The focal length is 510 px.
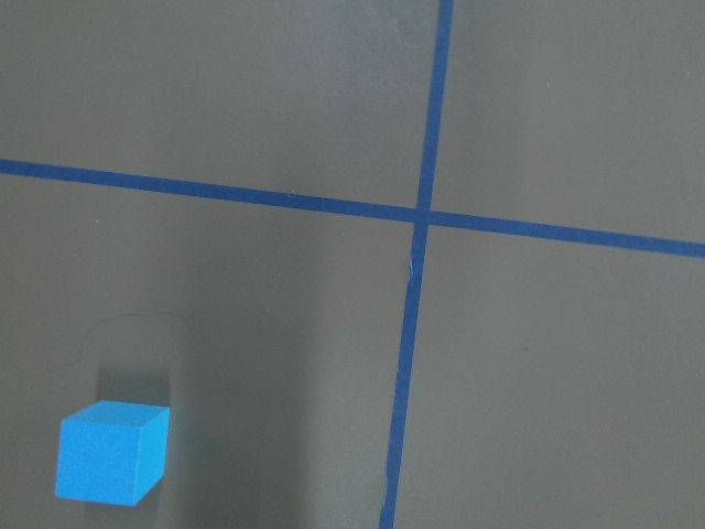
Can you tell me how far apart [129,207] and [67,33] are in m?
0.136

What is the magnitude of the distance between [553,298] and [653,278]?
0.241 feet

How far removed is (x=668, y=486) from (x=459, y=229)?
0.768ft

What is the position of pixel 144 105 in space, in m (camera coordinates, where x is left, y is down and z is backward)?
(0.150, -0.114, -0.367)

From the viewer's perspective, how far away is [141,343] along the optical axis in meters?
0.362

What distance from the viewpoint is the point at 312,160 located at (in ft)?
1.199

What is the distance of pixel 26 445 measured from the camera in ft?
1.183

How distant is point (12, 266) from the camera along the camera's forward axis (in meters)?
0.364

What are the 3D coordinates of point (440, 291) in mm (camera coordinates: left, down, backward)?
(-62, 21, -362)

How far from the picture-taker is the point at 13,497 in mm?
359

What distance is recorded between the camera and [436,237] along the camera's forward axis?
363mm

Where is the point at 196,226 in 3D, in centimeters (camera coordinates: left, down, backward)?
(11.2, -2.6, -36.4)

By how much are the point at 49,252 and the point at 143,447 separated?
0.518 feet

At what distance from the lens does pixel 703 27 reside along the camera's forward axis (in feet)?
1.202

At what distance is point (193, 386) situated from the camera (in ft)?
1.186

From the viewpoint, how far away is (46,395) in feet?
1.186

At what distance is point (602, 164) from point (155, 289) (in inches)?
13.06

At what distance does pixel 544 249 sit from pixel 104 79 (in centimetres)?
34.0
